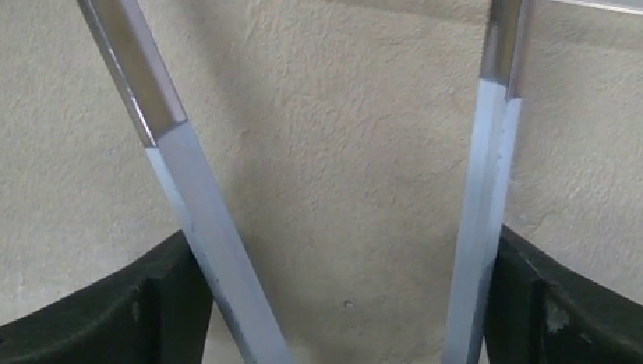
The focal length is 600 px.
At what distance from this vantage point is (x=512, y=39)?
0.467ft

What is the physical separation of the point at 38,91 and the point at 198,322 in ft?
0.227

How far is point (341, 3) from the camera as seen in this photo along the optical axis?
142 millimetres

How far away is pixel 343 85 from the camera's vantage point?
0.479 ft

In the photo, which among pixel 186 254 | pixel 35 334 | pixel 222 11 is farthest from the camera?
pixel 222 11

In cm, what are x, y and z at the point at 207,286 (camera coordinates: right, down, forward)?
(-2.5, 2.3, 13.7)

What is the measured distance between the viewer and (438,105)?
146mm

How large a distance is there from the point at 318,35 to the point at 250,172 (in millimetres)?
37

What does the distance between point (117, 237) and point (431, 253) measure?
8.0 cm

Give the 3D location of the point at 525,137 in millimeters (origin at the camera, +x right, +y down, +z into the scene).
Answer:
(51, -11, 147)

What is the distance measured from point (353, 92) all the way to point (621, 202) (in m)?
0.074

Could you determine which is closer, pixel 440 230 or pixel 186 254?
pixel 186 254

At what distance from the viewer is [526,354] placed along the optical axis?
10.5 cm

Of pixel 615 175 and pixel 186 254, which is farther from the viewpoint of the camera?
pixel 615 175

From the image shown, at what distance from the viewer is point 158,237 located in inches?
6.12

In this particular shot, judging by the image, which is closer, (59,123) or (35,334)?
(35,334)

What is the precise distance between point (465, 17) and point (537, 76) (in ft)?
0.075

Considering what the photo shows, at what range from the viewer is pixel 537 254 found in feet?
0.382

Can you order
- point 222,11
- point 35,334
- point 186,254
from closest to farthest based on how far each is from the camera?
point 35,334, point 186,254, point 222,11

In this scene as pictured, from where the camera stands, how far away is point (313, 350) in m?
0.161

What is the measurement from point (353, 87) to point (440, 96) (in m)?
0.021

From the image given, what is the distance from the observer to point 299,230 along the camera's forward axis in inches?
6.06

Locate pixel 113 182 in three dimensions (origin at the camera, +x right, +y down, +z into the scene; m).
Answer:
(-0.052, 0.000, 0.153)
